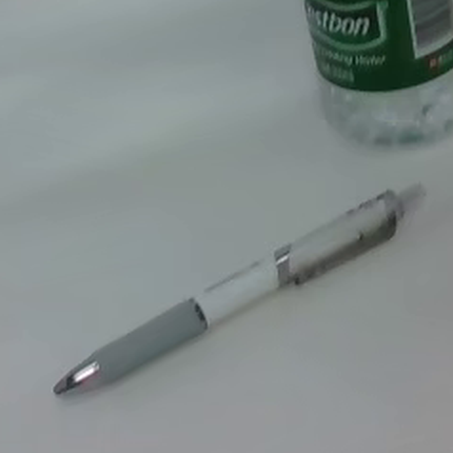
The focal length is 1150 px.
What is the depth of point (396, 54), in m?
0.418
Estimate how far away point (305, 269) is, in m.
0.397
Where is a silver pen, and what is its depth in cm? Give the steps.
Location: (364, 227)
Opposite edges: (57, 393), (421, 197)
Size in the image = √((421 - 57)² + (393 - 197)²) = 413 px
Actual size ≈ 14.9 cm
Depth = focal length · actual size / size in the image = 1150 · 14.9 / 413 = 41.5 cm
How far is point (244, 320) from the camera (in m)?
0.392
